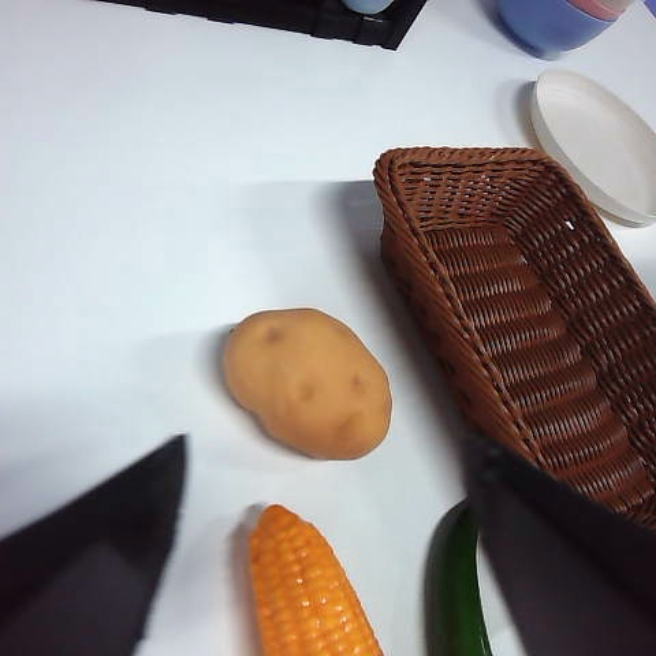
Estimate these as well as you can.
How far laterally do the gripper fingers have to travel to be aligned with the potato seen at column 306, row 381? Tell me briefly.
1.0 centimetres to the left or so.

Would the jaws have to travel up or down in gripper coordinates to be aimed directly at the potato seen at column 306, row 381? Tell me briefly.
Move the gripper down.

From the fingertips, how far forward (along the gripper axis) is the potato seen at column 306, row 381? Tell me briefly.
14.9 centimetres in the pointing direction.

